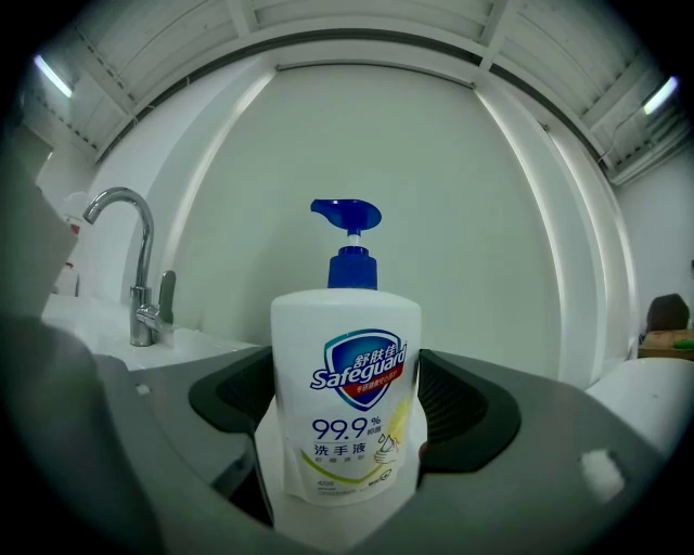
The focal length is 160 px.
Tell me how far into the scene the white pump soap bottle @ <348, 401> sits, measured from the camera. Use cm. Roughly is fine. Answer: Approximately 6 cm.
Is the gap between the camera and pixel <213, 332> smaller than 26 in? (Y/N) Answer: Y.
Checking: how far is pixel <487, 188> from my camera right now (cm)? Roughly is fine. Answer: Approximately 48 cm.
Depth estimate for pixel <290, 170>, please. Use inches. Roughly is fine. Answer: Approximately 18 in.
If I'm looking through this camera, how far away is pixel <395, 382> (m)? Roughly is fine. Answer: Approximately 0.07 m.
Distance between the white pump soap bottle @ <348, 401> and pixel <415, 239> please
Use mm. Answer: Approximately 432 mm.
